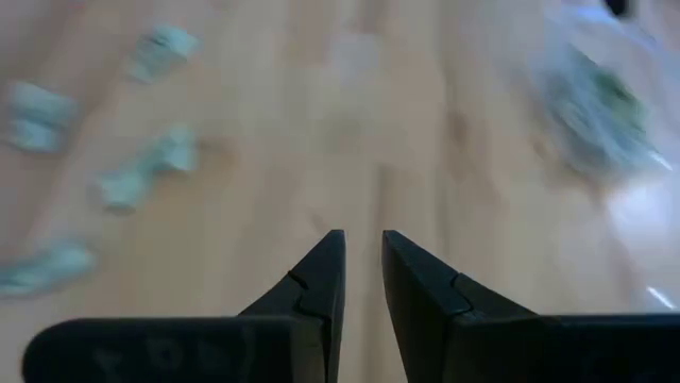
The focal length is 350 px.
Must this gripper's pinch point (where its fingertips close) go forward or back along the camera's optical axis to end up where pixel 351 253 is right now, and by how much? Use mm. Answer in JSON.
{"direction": "forward", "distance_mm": 90}

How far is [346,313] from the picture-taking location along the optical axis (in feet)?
0.602

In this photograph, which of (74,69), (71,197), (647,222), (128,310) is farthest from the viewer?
(647,222)

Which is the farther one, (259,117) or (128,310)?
(259,117)

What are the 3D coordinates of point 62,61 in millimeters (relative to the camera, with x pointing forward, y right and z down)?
(228, -183, -85)

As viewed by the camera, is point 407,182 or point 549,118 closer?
point 407,182

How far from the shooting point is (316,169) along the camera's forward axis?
222 mm

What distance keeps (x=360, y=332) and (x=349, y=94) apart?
0.165m

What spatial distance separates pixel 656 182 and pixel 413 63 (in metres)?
0.212

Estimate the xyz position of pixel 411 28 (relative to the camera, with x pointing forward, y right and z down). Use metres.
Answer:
(0.308, 0.066, -0.144)

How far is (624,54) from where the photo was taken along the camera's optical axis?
1.137ft

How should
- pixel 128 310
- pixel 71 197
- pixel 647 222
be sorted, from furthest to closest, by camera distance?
pixel 647 222 → pixel 71 197 → pixel 128 310

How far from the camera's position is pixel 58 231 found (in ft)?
0.582

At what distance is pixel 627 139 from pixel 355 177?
8.02 inches

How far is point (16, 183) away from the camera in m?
0.185

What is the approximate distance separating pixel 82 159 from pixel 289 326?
0.219 metres

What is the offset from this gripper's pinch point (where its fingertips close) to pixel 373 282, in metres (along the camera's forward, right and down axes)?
(0.085, 0.009, 0.033)

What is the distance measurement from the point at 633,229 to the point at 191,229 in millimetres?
295

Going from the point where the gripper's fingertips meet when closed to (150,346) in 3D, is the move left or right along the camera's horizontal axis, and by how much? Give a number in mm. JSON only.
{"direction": "left", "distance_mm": 30}

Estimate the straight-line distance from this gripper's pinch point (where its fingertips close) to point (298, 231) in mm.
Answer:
98

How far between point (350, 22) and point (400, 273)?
0.267 meters

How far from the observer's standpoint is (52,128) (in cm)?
19.7

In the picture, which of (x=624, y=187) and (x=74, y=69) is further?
(x=624, y=187)

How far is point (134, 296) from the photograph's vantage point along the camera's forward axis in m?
0.169

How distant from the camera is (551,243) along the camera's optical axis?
8.91 inches

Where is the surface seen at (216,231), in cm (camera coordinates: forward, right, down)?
(19.2, -6.8, 2.3)

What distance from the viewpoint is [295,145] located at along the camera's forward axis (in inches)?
8.98
